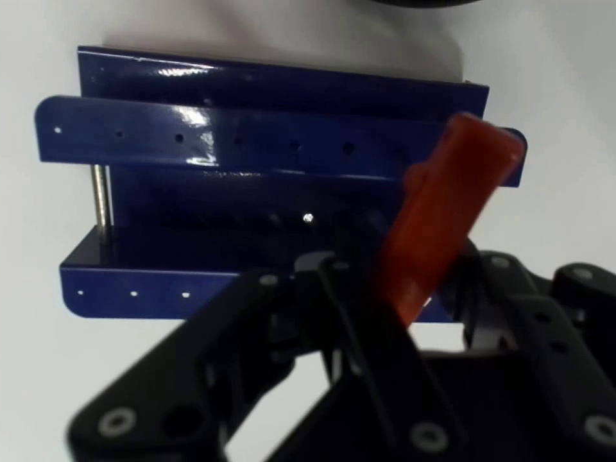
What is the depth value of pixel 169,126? In this image, the depth of pixel 169,126 is roughly 206 mm.
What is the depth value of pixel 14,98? In this image, the depth of pixel 14,98 is roughly 273 mm.
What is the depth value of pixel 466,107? In this image, the depth of pixel 466,107 is roughly 248 mm.
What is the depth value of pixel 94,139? In this image, the depth of pixel 94,139 is roughly 207 mm.
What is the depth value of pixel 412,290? In this image, the depth of pixel 412,290 is roughly 137 mm.
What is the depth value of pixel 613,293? In this image, the depth of pixel 613,293 is roughly 110 mm.
